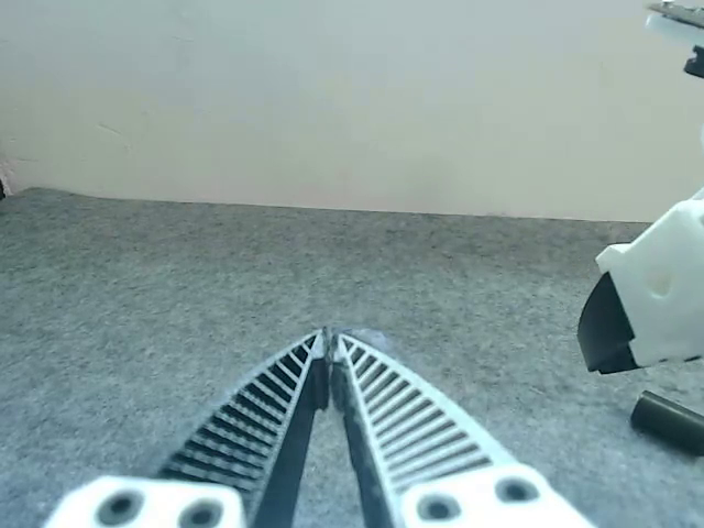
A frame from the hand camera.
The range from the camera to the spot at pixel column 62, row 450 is 26 centimeters.
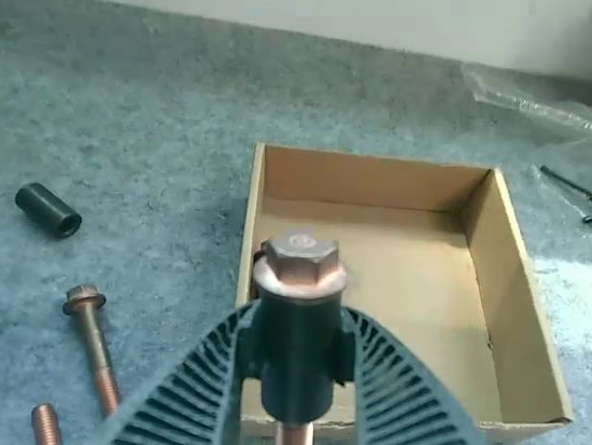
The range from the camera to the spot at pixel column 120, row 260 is 29 centimeters.
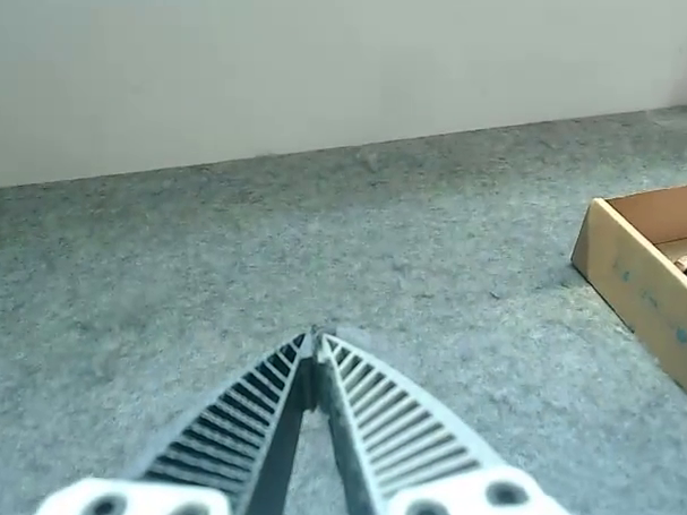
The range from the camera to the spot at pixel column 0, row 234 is 39 centimeters.
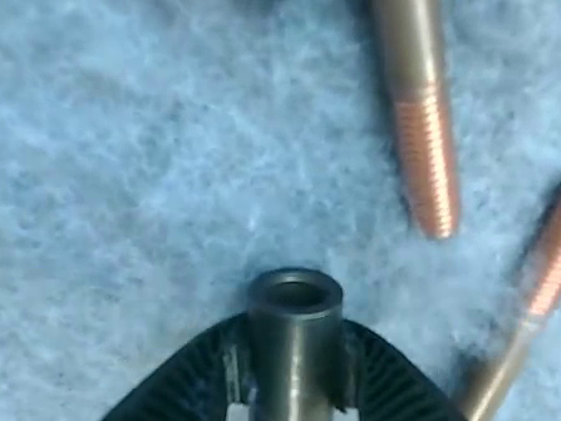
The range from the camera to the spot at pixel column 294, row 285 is 11 centimeters.
